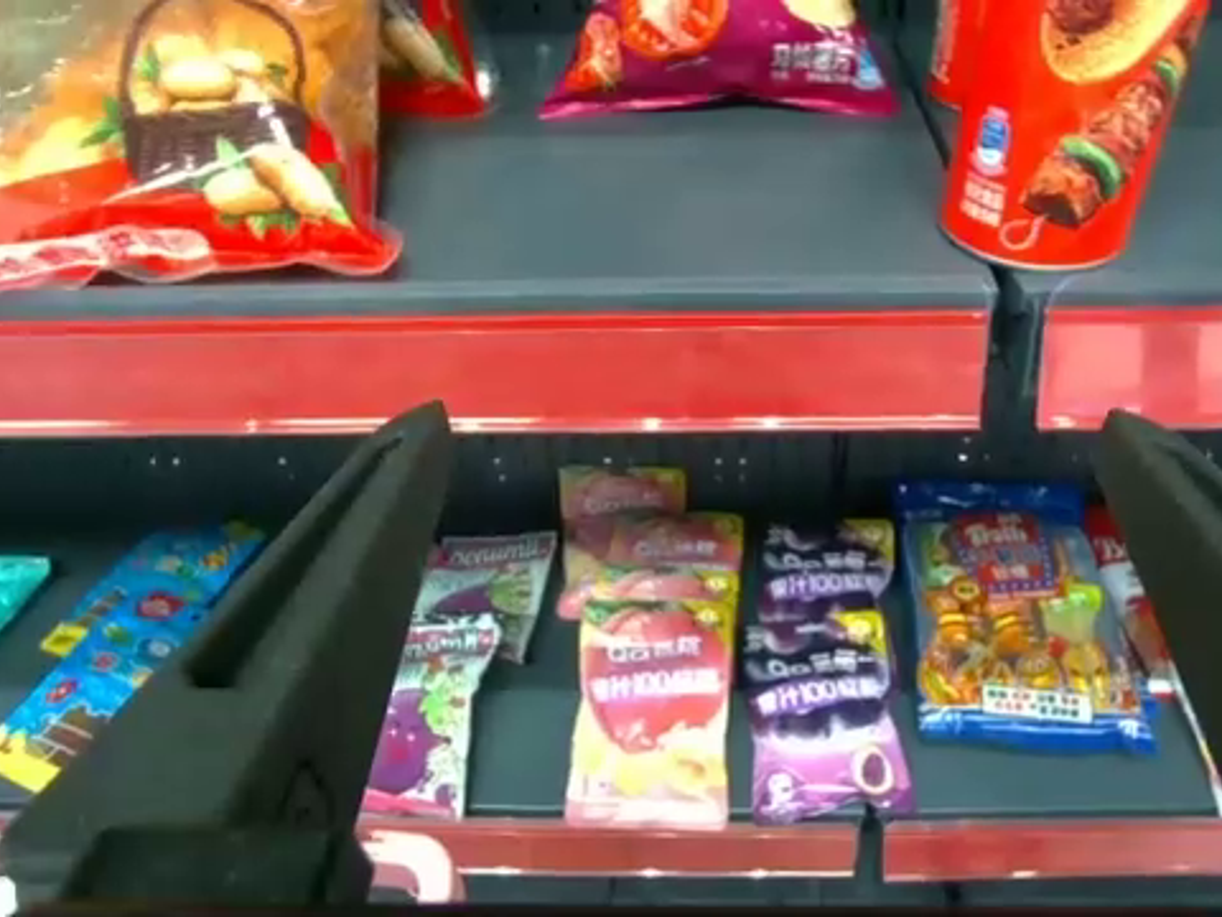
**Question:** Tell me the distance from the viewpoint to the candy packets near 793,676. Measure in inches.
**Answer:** Approx. 24.5 in.

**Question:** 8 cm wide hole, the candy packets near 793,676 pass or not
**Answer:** Nope.

